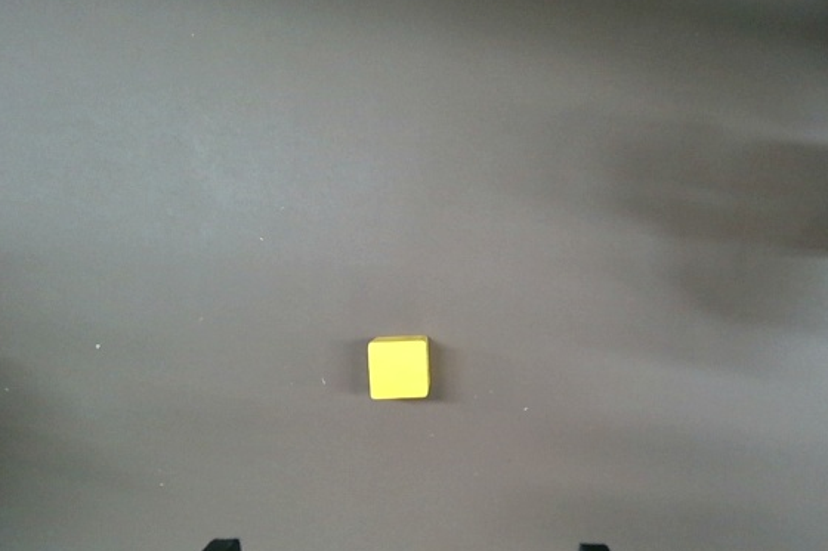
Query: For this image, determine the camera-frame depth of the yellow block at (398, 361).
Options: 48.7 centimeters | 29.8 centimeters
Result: 48.7 centimeters
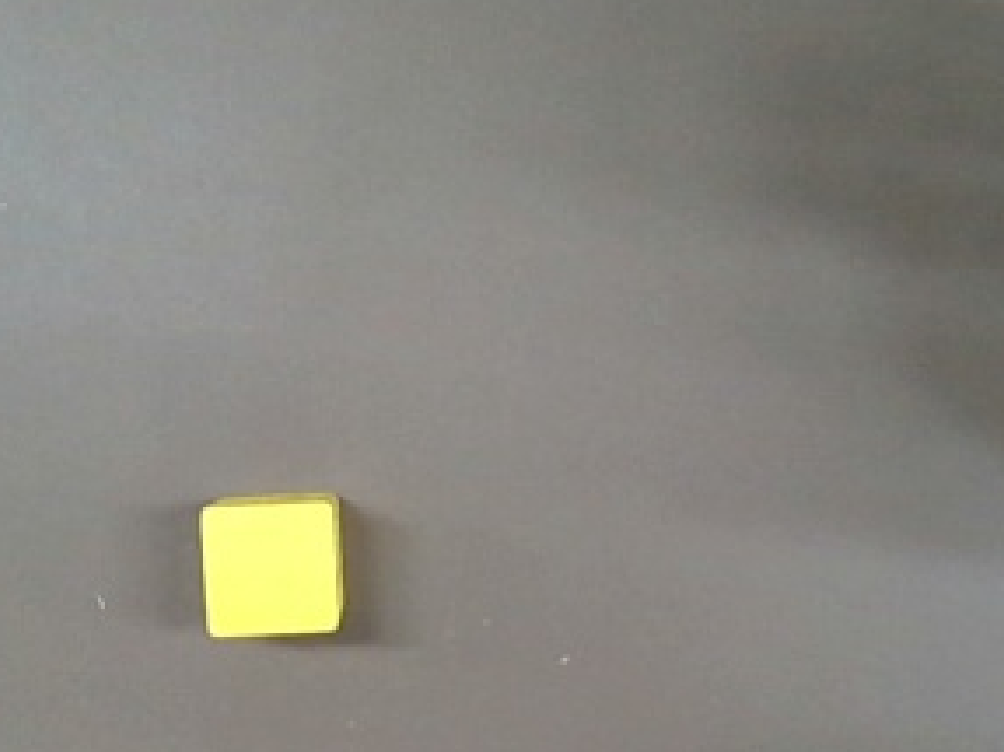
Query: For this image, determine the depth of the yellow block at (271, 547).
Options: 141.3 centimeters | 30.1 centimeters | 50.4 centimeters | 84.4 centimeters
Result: 50.4 centimeters
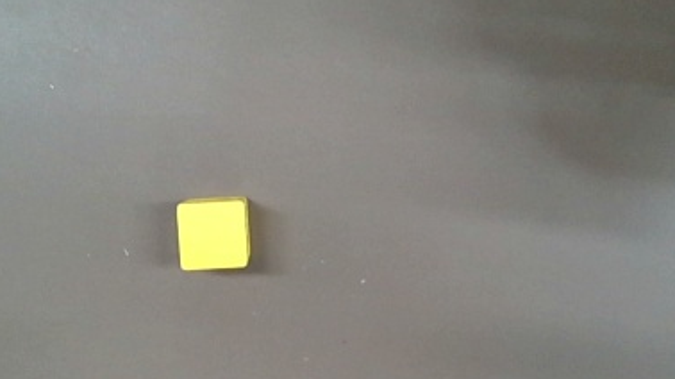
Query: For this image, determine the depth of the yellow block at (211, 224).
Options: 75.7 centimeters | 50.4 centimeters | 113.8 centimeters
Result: 50.4 centimeters
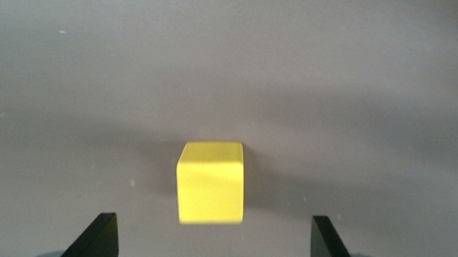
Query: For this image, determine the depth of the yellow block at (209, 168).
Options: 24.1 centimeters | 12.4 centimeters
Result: 24.1 centimeters
